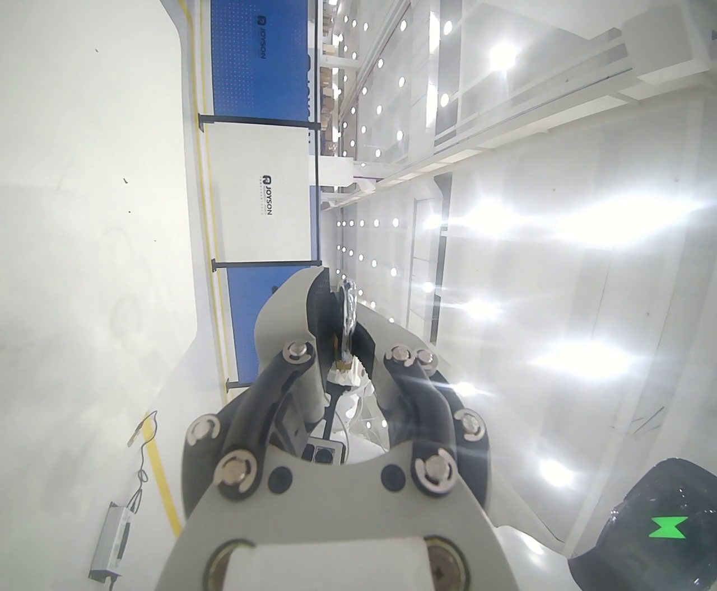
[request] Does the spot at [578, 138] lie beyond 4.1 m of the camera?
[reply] nope
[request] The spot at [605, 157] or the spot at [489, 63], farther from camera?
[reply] the spot at [489, 63]
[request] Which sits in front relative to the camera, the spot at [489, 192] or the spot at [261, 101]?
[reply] the spot at [261, 101]
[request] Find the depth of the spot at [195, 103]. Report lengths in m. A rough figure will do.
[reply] 2.6 m
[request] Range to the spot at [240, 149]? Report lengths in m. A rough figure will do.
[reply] 2.8 m
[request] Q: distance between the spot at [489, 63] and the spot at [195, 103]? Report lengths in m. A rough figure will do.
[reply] 3.8 m
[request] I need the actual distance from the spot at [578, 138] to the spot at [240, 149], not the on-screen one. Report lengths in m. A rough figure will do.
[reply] 3.5 m
